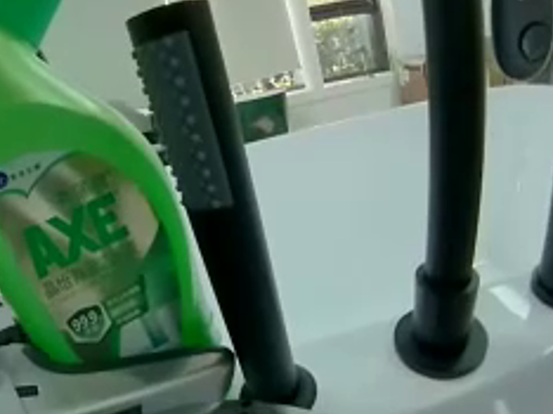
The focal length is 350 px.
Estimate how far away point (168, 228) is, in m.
0.142
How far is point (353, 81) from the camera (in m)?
2.912
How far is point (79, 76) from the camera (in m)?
2.715
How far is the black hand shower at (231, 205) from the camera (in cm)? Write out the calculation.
True size ≈ 2.4 cm
Edges: (191, 217), (257, 199)
Apparent size = √((257 − 191)² + (217 − 199)²) = 68 px
Distance = focal length × true size / apparent size = 350 × 2.4 / 68 = 12.4 cm
